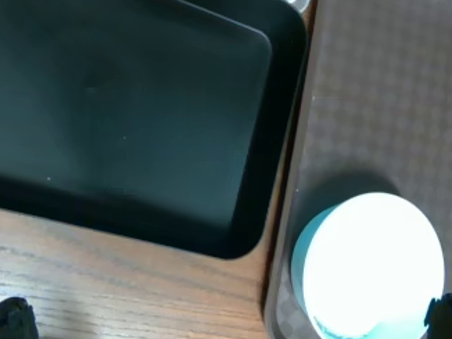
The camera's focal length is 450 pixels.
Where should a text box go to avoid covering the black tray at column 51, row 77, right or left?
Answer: right
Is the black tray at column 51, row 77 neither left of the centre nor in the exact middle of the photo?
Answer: no
